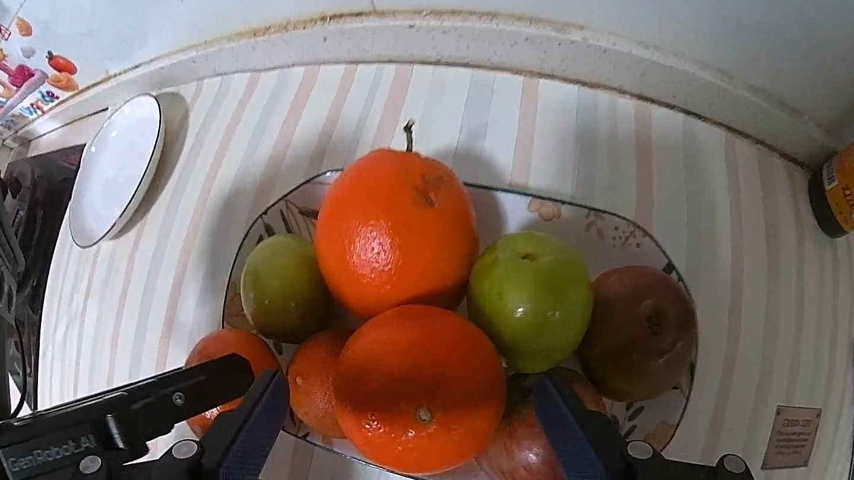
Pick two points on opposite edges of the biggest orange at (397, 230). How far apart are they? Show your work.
Actual span: about 7.2 cm
Edges: (313, 241), (475, 221)
Apparent span = sqrt((475 - 313)^2 + (241 - 221)^2) = 163 px
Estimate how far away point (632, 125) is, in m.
0.208
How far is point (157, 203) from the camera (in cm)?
28.0
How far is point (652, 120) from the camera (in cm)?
20.5
